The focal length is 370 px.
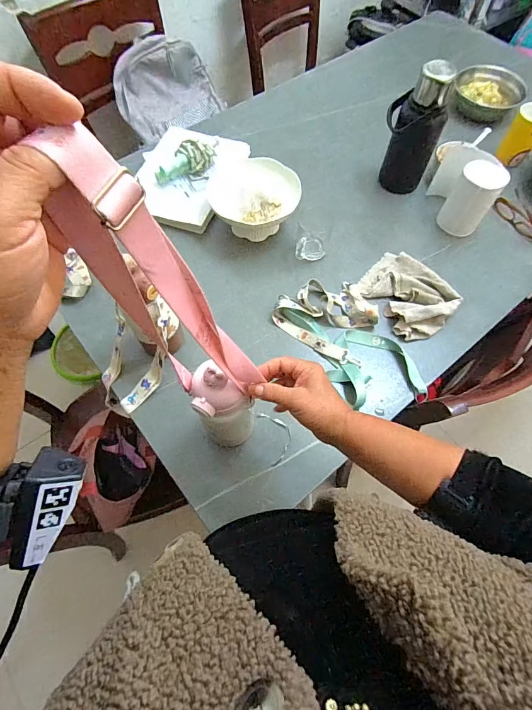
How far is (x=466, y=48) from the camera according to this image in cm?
110.2

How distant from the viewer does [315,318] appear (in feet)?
2.365

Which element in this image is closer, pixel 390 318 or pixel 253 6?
pixel 390 318

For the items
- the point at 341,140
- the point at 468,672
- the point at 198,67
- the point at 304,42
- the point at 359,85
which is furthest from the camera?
the point at 304,42

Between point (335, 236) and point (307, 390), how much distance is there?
0.501m

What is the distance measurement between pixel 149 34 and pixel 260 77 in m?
0.445

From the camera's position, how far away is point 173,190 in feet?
2.779

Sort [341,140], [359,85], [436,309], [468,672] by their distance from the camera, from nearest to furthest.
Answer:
[468,672] → [436,309] → [341,140] → [359,85]

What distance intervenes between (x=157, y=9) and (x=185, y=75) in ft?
0.578

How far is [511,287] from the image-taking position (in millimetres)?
758

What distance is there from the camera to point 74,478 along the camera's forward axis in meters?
0.226

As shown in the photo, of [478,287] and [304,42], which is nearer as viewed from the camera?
[478,287]

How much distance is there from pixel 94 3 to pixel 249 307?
104.9cm

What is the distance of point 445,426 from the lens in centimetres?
147.5

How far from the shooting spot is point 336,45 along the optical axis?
158.4 centimetres

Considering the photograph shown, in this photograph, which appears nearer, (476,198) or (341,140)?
(476,198)

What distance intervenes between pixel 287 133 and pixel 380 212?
32.1 centimetres

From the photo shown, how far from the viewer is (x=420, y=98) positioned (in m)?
0.704

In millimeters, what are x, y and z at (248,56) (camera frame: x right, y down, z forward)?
(-66, -1101, 1361)

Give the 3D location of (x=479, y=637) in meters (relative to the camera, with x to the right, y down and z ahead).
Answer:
(0.104, 0.137, 0.180)

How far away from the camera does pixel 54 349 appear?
125.9 cm

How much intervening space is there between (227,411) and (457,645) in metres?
0.348

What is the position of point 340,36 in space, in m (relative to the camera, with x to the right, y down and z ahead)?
(0.313, -1.347, 1.560)
